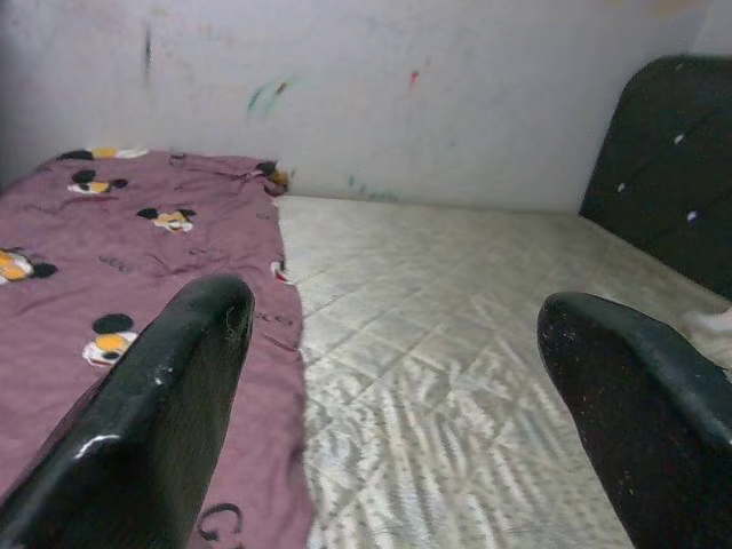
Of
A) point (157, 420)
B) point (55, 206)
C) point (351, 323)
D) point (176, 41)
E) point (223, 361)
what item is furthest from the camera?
point (176, 41)

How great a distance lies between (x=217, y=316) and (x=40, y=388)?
648mm

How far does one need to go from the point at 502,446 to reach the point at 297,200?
3.069 ft

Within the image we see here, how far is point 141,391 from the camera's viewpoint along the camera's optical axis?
2.43 inches

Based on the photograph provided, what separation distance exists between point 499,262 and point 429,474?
72.0 cm

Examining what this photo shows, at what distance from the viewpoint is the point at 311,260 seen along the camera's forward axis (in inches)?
40.44

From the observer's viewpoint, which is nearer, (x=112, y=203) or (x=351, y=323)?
(x=351, y=323)

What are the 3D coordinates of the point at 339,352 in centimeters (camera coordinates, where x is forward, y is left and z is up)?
(75.5, 4.9, -12.9)

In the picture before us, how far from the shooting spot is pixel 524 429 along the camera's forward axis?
2.163 feet

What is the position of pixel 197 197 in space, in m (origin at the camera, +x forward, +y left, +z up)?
(1.161, 0.429, 0.190)

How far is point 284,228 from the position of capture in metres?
1.17

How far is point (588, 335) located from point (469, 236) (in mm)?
1263

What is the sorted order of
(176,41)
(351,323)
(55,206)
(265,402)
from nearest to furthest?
(265,402)
(351,323)
(55,206)
(176,41)

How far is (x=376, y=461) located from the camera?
0.57 metres

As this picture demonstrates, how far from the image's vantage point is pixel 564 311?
0.09 meters

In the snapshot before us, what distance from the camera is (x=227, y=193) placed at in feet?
3.98

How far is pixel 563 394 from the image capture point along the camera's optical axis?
0.303 feet

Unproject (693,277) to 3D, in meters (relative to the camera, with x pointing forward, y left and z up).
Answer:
(1.242, -0.869, -0.010)

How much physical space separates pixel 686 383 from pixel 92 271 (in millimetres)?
933

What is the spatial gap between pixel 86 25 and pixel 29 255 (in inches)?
25.04

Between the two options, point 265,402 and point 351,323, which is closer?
point 265,402

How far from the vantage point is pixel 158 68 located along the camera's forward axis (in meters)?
1.20

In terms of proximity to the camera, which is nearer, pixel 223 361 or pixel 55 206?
pixel 223 361
